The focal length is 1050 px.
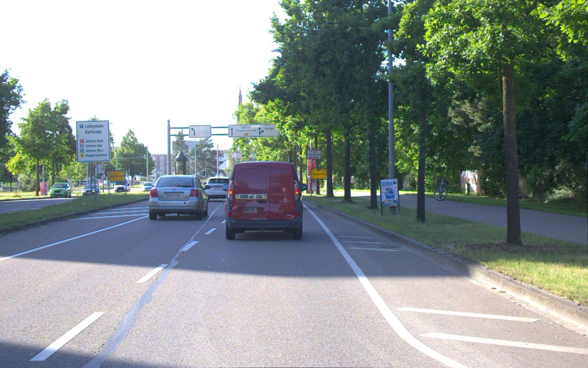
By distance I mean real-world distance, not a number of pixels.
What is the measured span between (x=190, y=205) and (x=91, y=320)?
72.4 ft

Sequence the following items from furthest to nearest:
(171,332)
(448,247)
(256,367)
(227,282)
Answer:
(448,247)
(227,282)
(171,332)
(256,367)

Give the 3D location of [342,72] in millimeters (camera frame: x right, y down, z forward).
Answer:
(1871, -3958, 38970)

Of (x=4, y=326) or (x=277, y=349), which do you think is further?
(x=4, y=326)

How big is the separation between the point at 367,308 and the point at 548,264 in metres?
4.88

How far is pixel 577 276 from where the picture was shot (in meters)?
14.4

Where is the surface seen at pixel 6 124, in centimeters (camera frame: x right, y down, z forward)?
(-2140, -411, 7867)

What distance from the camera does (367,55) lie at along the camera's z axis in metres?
36.4

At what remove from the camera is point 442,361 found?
8606 millimetres

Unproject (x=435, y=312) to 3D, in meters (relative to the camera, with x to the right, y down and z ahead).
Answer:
(1.59, 1.46, 11.64)

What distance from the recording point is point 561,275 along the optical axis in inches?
537

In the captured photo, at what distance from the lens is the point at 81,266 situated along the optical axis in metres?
16.9

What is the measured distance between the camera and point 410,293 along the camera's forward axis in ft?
43.9

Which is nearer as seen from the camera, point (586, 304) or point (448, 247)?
point (586, 304)

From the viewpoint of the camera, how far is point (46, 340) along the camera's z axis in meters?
9.55

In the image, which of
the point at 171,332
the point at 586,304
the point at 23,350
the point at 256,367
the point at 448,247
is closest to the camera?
the point at 256,367

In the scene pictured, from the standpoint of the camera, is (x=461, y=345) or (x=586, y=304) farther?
(x=586, y=304)

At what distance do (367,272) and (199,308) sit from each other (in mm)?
5006

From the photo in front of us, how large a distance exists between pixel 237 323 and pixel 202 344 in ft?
4.47

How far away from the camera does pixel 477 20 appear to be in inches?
715

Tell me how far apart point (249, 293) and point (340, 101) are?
34733 mm

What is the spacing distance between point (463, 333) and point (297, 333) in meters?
1.61

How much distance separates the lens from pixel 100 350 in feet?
29.5
